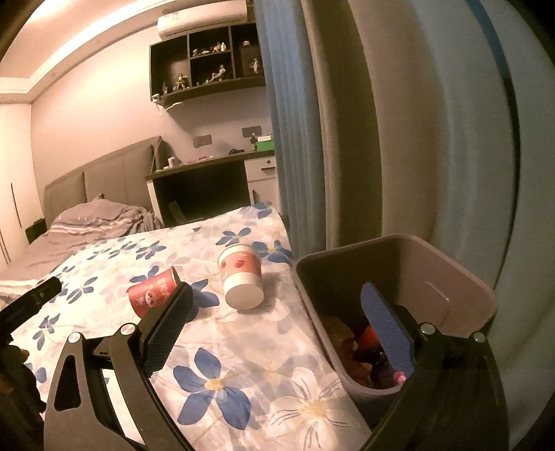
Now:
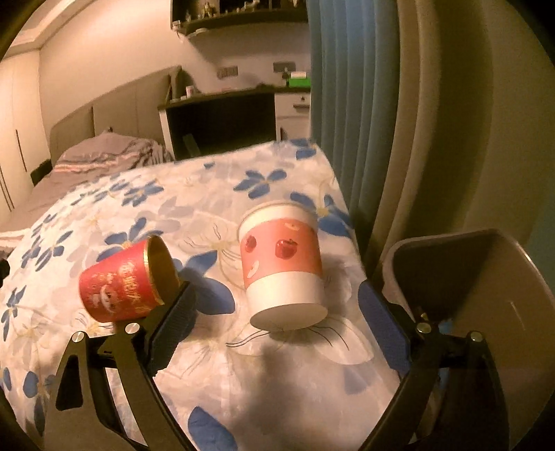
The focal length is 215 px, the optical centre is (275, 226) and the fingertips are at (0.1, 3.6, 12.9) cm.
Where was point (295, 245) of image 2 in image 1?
[243, 262]
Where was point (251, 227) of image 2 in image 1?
[223, 257]
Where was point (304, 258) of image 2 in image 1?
[248, 267]
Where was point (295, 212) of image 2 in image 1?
[245, 248]
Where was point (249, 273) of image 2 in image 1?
[223, 278]
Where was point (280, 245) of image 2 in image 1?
[236, 262]
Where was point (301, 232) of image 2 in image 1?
[247, 256]
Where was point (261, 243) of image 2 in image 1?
[228, 263]
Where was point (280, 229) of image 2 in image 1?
[237, 255]
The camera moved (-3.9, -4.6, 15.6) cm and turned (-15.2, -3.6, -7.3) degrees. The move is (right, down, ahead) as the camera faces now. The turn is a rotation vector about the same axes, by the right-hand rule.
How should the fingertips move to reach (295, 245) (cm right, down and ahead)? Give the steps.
Match in image 1: (243, 262)
Lens distortion: small
Without the rotation = (243, 262) rotated by (15.2, 3.6, 7.3) degrees = (256, 201)
Shift in y = 201 − 245 = -44 px
Pixels from centre = 201 − 226 = -25 px
Depth = (focal length × move down − pixels from centre × move ahead) / shift = (215 × (-4.6) − (-25) × 15.6) / (-44) = (-989 − (-390)) / (-44) = -599 / (-44) = 13.6 cm
Right of the camera = (x − centre x) × depth / focal length = (295 − 275) × 13.6 / 215 = 1.3 cm
Down from the camera = (y − centre y) × depth / focal length = (245 − 226) × 13.6 / 215 = 1.2 cm
Offset = (right, down, depth) − fingertips = (1.3, 1.2, 13.6) − (0.1, 3.6, 12.9) = (1.2, -2.4, 0.7) cm
Is that point where the fingertips would close? no
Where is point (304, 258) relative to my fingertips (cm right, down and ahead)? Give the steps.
Match in image 1: (248, 267)
Lens distortion: small
Without the rotation = (248, 267) rotated by (15.2, 3.6, 7.3) degrees = (261, 207)
Shift in y = 207 − 258 = -51 px
Pixels from centre = 207 − 226 = -19 px
Depth = (focal length × move down − pixels from centre × move ahead) / shift = (215 × (-4.6) − (-19) × 15.6) / (-51) = (-989 − (-296.4)) / (-51) = -692.6 / (-51) = 13.6 cm
Right of the camera = (x − centre x) × depth / focal length = (304 − 275) × 13.6 / 215 = 1.8 cm
Down from the camera = (y − centre y) × depth / focal length = (258 − 226) × 13.6 / 215 = 2.0 cm
Offset = (right, down, depth) − fingertips = (1.8, 2.0, 13.6) − (0.1, 3.6, 12.9) = (1.7, -1.6, 0.7) cm
Is that point where the fingertips would close? maybe
